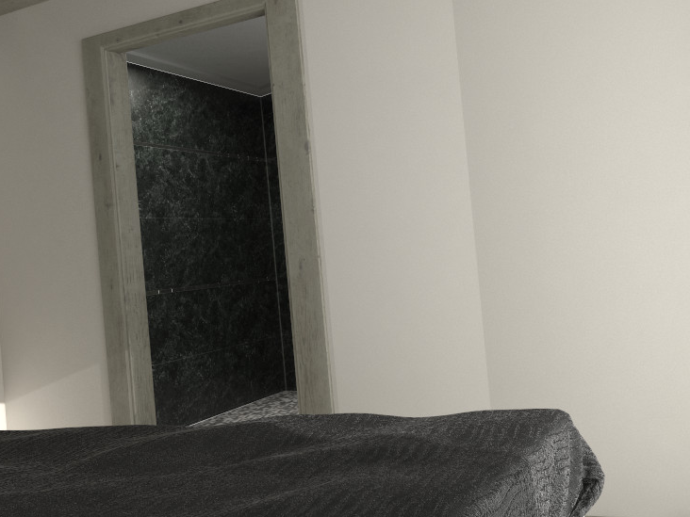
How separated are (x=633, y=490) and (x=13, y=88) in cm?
414

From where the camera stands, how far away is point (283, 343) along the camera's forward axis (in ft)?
26.6

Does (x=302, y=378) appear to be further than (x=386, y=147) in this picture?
Yes

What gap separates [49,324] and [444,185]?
264 cm

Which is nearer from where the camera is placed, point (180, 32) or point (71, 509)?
point (71, 509)

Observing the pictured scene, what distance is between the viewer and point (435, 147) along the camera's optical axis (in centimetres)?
370

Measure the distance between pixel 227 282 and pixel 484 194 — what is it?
4.20m

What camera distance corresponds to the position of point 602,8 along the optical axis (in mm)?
3210

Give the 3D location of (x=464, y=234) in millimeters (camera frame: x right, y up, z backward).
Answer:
(525, 103, -3650)

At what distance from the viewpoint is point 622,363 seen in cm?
325

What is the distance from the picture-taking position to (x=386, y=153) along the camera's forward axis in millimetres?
3805

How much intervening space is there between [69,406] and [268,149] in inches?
142

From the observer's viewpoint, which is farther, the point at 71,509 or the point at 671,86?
the point at 671,86

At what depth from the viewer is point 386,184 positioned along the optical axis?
381cm

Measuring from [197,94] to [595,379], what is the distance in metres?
4.92

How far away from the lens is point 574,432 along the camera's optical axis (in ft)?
5.89

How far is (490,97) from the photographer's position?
3542 millimetres

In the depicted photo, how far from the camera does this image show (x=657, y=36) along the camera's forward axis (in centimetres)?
308

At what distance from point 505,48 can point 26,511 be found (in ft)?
8.65

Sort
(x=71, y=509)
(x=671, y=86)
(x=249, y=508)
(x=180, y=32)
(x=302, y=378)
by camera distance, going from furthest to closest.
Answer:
(x=180, y=32) > (x=302, y=378) > (x=671, y=86) > (x=71, y=509) > (x=249, y=508)

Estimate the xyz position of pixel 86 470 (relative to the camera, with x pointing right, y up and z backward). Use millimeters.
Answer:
(-516, -432, -1862)

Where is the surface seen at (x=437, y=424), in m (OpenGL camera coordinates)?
(0.20, -0.36, -1.82)

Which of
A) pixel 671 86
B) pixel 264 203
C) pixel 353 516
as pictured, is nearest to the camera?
pixel 353 516
